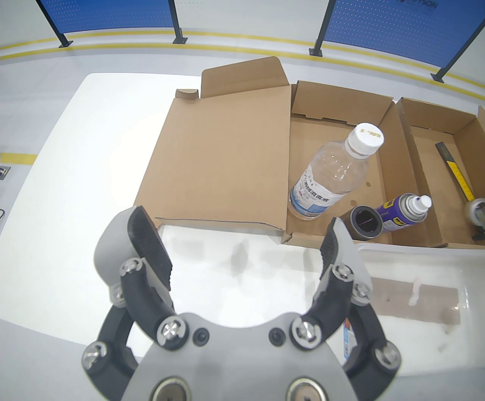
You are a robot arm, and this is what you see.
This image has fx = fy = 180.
From this vantage point, how far off is the blue spray can located at <408, 209>? Measure in centimetres. Leave out the unit.
23
Is the blue spray can located at <408, 209> more than 7 cm in width?
nope
